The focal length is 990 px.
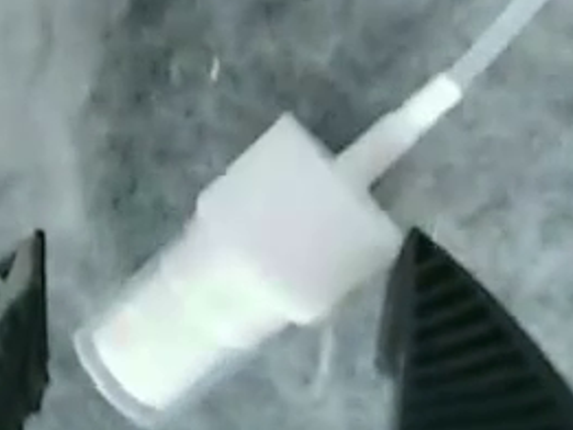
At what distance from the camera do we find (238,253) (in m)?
0.128

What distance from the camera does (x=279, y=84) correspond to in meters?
0.145

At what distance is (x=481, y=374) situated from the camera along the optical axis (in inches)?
4.19

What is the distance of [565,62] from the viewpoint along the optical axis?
14.5 centimetres

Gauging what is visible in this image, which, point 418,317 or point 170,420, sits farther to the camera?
point 170,420

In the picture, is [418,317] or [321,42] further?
[321,42]

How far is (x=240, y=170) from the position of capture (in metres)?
0.131

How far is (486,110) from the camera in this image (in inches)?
5.75

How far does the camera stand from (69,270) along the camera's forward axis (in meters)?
0.150

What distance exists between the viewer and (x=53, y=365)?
153mm

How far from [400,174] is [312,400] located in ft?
0.121

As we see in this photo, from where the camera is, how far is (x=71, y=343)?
153 millimetres

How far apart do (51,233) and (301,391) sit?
45 millimetres

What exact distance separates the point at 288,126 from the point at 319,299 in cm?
2.3

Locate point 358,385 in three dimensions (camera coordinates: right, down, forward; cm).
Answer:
(1.1, 2.5, 15.4)

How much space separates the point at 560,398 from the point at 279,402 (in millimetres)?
59

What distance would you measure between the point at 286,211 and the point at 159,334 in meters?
0.027

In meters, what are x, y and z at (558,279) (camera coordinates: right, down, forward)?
(0.039, 0.009, 0.151)

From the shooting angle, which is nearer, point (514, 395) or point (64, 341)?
point (514, 395)

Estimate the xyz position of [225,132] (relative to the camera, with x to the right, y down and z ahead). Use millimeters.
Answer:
(-9, -12, 146)

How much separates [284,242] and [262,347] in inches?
1.17
